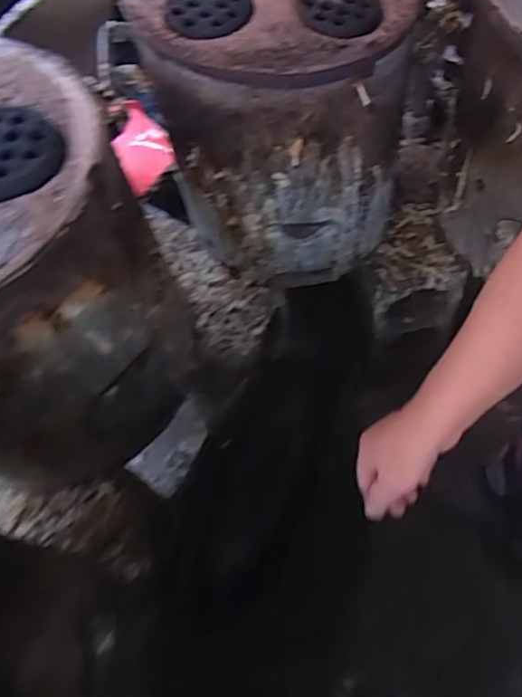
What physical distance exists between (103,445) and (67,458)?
1.67 inches

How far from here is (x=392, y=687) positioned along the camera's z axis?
1.189 meters

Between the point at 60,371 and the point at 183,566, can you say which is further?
the point at 183,566

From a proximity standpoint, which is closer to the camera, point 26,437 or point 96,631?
point 96,631

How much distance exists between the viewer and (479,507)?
38.45 inches

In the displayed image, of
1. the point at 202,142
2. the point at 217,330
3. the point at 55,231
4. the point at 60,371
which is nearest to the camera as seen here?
the point at 55,231

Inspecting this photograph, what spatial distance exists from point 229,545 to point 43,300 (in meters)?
0.657

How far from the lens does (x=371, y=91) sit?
678 millimetres

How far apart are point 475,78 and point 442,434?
0.495 meters

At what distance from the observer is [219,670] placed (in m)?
1.137

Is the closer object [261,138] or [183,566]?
[261,138]

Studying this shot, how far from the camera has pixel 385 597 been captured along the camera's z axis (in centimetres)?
124.5

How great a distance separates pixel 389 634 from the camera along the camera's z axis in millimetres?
1225

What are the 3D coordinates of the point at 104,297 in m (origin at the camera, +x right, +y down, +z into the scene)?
(-0.154, -0.061, 0.667)

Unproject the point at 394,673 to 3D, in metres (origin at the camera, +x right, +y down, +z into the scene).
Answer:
(0.247, 0.534, 1.198)

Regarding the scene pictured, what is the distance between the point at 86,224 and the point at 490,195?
22.21 inches

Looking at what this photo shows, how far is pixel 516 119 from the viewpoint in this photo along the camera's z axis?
686mm

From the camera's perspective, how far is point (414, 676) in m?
1.191

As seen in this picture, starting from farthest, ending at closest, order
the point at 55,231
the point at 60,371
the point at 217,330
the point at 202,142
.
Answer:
1. the point at 217,330
2. the point at 202,142
3. the point at 60,371
4. the point at 55,231

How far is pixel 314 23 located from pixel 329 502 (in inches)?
35.78

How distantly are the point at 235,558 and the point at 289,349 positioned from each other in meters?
0.352

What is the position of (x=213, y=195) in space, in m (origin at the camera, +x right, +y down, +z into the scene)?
(-0.066, -0.224, 0.870)

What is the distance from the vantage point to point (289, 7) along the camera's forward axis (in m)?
0.661
